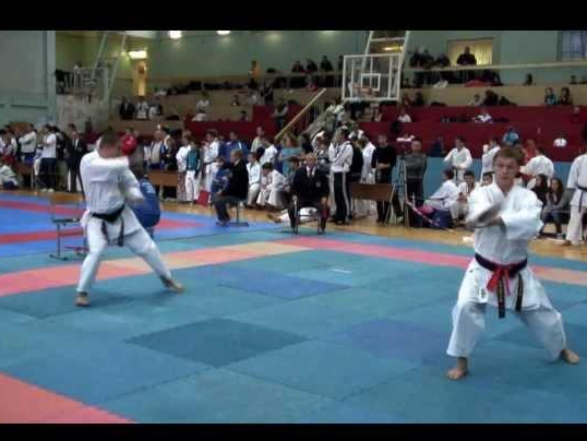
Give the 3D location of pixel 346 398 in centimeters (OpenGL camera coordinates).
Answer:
(32, -107, -429)

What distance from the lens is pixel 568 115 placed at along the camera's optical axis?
1611cm

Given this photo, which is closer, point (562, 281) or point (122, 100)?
point (562, 281)

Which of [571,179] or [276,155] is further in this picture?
[276,155]

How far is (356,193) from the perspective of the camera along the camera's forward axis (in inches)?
551

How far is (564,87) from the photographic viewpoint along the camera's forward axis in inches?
701

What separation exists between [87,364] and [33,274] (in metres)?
3.33

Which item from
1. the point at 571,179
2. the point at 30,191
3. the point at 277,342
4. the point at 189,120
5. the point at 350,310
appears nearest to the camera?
the point at 277,342

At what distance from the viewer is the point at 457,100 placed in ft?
65.6

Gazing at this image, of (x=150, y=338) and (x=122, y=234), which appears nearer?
(x=150, y=338)

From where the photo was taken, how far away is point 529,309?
4770mm

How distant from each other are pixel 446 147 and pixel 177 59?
18.1 metres

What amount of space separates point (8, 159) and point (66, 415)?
54.8 feet

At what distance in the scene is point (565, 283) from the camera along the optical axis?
817 centimetres

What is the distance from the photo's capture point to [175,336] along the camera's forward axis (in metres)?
5.59

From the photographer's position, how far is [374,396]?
4.34 m

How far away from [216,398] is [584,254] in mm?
7746

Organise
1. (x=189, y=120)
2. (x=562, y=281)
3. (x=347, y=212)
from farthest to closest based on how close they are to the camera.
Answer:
(x=189, y=120) > (x=347, y=212) > (x=562, y=281)

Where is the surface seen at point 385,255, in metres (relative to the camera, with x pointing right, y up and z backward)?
(1.25, -0.48, -9.76)

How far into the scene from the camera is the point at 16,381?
4.49 metres

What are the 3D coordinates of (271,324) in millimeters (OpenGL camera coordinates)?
(-187, -871, -6006)

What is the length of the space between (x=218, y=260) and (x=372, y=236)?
3.60m

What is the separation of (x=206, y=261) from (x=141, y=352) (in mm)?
3803
